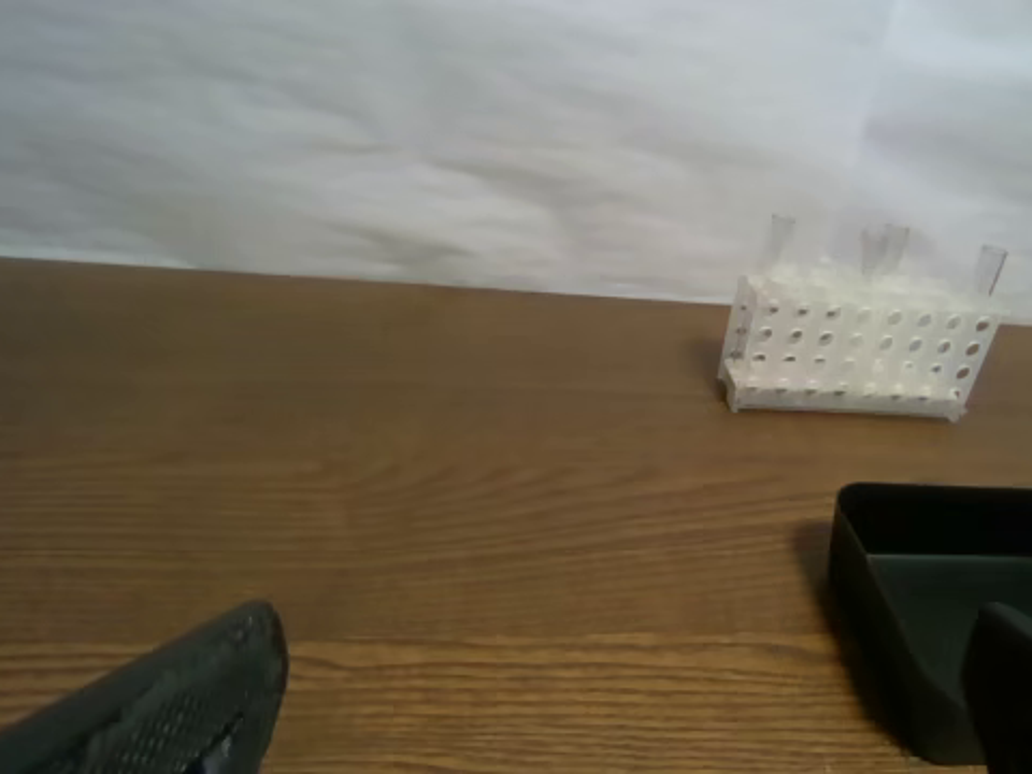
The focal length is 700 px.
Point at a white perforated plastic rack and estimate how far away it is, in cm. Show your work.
Location: (852, 340)
Endpoints: (732, 314), (996, 327)
Size in the image = sqrt((996 - 732)**2 + (327 - 314)**2) = 264 px
Real size ~ 18.1 cm
Depth = focal length * real size / size in the image = 700 * 18.1 / 264 = 48.0 cm
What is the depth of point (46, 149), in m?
0.532
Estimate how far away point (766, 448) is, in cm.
45.7
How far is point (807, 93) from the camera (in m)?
0.565
